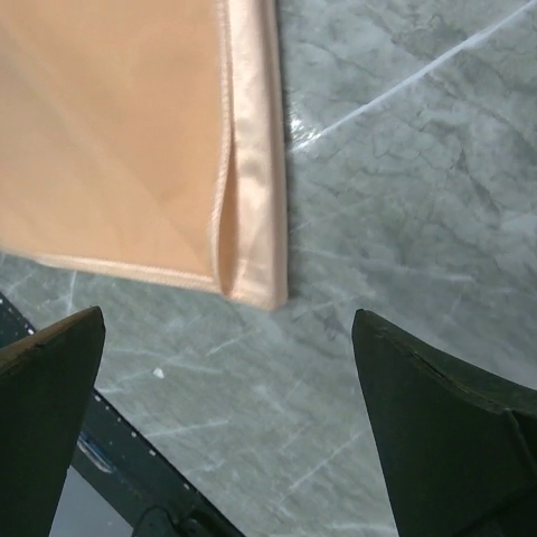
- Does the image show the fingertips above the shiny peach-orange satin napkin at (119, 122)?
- No.
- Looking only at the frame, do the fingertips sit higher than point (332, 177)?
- No.
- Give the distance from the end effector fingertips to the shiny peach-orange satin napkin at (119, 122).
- Something like 14.3 centimetres.
